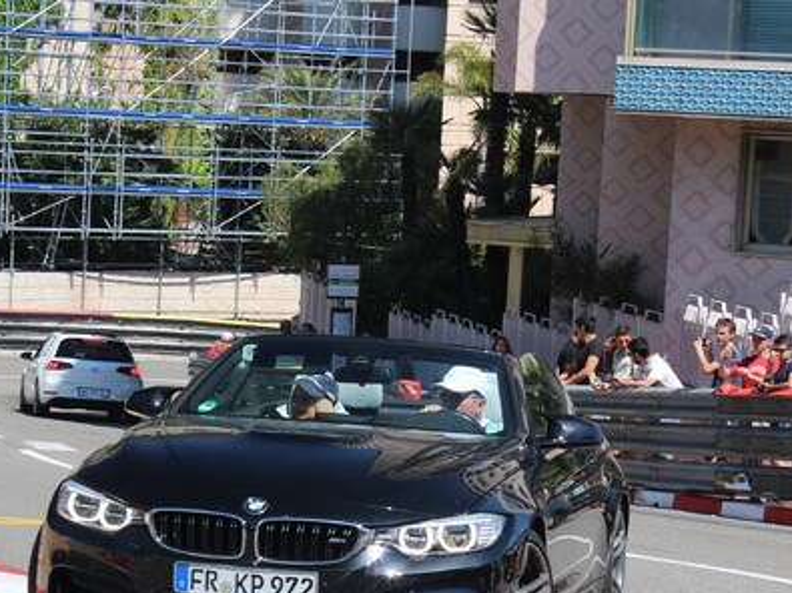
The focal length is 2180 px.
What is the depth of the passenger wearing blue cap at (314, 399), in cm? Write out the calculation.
Edges: (286, 403), (341, 403)
Physical size ≈ 24.1 cm
Size in the image = 341 − 286 = 55 px
Distance from the camera = focal length × physical size / size in the image = 2180 × 24.1 / 55 = 955.2 cm
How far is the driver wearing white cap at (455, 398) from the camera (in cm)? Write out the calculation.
Edges: (425, 406), (496, 429)
Physical size ≈ 33.4 cm
Size in the image = √((496 − 425)² + (429 − 406)²) = 75 px
Distance from the camera = focal length × physical size / size in the image = 2180 × 33.4 / 75 = 970.8 cm
